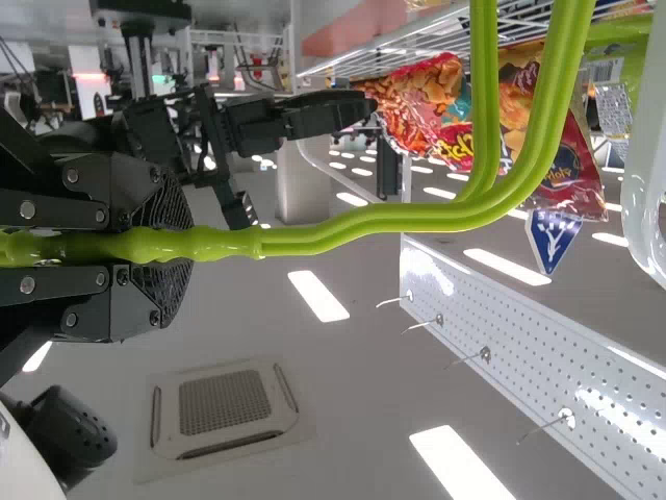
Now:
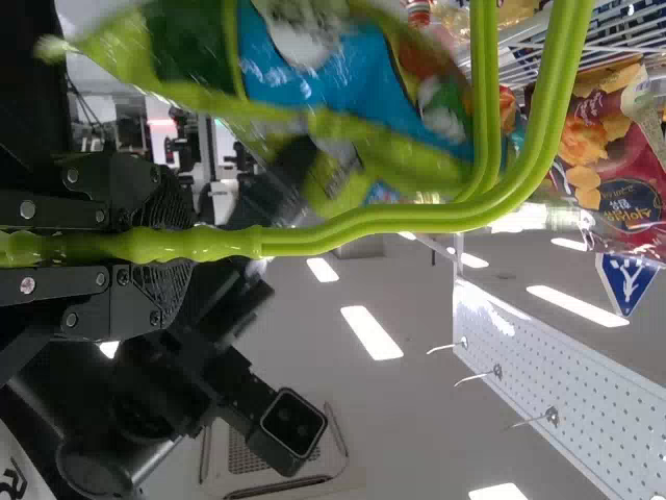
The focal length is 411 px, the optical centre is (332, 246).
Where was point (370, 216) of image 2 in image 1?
moved
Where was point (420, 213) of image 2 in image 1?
moved
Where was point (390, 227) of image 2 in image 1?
moved
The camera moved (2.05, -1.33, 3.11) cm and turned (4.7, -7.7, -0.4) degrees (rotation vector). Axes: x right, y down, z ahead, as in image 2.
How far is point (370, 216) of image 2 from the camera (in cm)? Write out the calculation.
Same point in image 1: it moved, so can't triangulate
Depth by eye ≈ 13.9 cm
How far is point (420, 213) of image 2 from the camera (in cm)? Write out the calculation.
Same point in image 1: it moved, so can't triangulate
Depth by eye ≈ 13.5 cm
